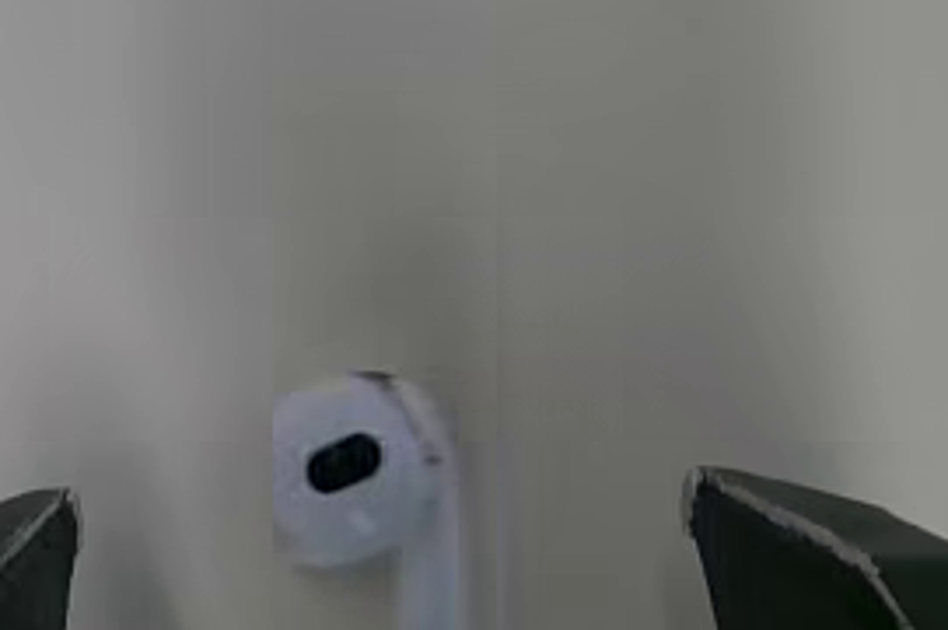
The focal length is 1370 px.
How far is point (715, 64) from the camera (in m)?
0.108
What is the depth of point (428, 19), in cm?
10.7
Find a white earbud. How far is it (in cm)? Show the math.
Location: (362, 446)
Edges: (286, 533), (464, 526)
Size in the image = √((464 - 286)² + (533 - 526)²) = 178 px
Real size ≈ 1.5 cm
Depth = focal length · real size / size in the image = 1370 · 1.5 / 178 = 11.5 cm
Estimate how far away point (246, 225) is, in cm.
11.3
